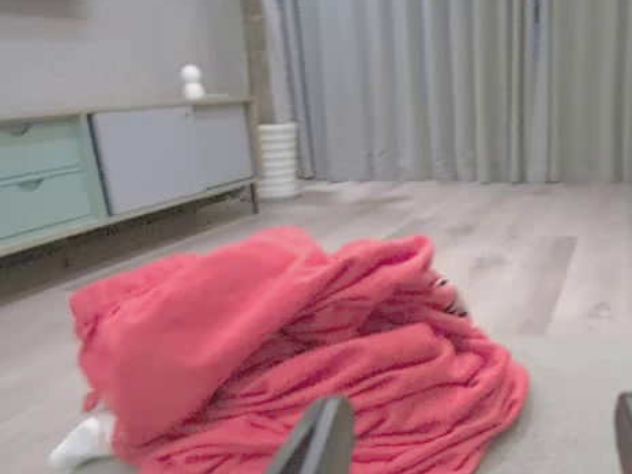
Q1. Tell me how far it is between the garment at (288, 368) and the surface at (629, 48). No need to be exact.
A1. roughly 3.6 metres

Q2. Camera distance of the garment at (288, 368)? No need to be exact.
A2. roughly 0.3 metres

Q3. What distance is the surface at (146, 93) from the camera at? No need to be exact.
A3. roughly 3.1 metres

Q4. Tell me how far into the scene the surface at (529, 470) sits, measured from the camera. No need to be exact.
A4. roughly 0.3 metres

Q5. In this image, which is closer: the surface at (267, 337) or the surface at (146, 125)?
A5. the surface at (267, 337)

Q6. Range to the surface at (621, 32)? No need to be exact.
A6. roughly 3.4 metres

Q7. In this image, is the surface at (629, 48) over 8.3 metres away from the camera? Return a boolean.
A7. false

